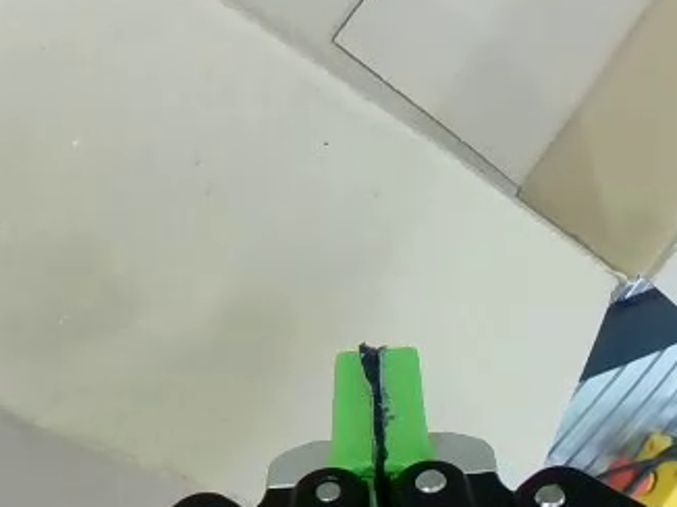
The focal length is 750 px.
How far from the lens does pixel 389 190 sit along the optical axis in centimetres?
23.7

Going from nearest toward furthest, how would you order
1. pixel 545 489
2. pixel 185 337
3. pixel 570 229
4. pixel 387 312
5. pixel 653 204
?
pixel 545 489 < pixel 185 337 < pixel 387 312 < pixel 653 204 < pixel 570 229

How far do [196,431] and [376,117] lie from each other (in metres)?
0.110

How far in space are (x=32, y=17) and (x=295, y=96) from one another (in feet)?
0.264

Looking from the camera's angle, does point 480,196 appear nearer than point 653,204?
Yes

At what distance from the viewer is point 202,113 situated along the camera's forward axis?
0.678ft

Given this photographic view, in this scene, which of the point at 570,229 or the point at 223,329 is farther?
the point at 570,229

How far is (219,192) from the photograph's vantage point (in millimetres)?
210

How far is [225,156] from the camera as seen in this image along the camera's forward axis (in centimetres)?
21.1

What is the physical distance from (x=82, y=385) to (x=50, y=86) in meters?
0.081

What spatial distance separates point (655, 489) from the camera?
0.657m

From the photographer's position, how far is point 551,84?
13.85 inches

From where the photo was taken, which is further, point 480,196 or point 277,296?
point 480,196

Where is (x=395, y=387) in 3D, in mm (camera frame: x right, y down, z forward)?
(11, 25, 137)

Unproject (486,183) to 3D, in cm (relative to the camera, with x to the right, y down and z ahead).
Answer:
(5.1, -2.3, 25.4)

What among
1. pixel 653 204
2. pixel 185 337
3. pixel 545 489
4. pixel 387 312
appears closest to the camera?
pixel 545 489

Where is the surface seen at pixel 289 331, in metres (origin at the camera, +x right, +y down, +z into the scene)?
(-0.014, 0.023, 0.223)

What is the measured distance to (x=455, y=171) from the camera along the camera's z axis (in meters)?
0.248

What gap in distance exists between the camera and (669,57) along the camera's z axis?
323 mm

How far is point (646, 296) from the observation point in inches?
24.48

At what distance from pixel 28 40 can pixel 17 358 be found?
84 mm

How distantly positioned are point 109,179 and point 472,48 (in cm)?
20.1
